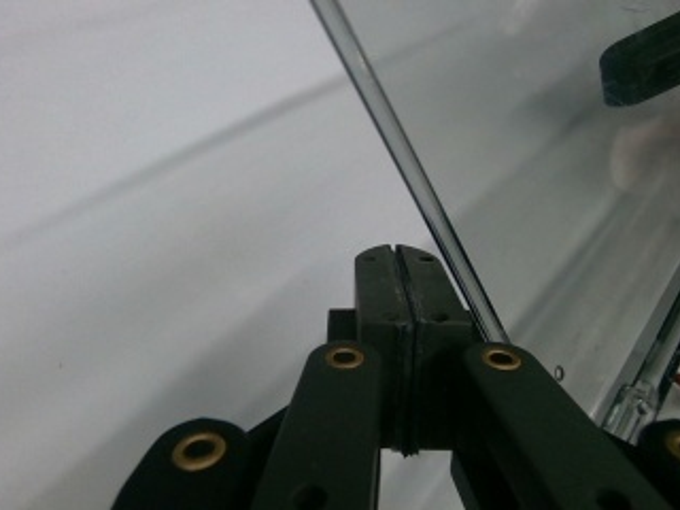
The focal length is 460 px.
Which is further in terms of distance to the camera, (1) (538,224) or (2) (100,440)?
(1) (538,224)

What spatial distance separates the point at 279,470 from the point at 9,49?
0.227m

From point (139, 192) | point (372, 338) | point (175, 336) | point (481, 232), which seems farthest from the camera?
point (481, 232)

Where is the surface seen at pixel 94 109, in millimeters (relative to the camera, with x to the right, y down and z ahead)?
(-98, -58, 186)

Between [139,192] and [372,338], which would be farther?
[139,192]

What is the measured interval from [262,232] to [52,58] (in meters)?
0.126

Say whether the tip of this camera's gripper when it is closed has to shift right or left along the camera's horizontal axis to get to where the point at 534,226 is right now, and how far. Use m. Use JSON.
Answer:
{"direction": "right", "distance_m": 0.073}

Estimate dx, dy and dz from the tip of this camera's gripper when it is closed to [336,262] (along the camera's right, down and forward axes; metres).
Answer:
(-0.014, -0.005, 0.053)

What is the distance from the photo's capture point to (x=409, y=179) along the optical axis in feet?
0.654

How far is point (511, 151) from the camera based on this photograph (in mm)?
225

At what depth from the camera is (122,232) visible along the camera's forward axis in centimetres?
15.7

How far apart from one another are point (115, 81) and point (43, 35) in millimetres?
44

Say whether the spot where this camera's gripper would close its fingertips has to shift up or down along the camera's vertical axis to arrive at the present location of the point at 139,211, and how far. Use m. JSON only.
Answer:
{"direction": "up", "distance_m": 0.023}

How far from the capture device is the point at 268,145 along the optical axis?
193 mm

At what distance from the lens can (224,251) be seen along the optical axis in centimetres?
16.0

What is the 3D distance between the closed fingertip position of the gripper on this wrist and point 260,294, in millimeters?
56

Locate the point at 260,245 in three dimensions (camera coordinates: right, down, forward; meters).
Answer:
(-0.028, -0.003, 0.164)

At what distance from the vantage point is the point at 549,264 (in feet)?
0.624

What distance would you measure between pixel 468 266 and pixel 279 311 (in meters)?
0.077

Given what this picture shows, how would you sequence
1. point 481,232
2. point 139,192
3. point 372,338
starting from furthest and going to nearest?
point 481,232 > point 139,192 > point 372,338

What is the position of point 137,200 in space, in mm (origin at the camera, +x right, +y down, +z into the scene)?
(-72, -19, 165)

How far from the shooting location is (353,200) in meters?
0.184

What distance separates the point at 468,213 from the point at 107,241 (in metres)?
0.139

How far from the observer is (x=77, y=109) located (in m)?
0.185

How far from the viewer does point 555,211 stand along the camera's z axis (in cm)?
20.9

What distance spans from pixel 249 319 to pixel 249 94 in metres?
0.112

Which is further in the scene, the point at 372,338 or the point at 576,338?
the point at 576,338
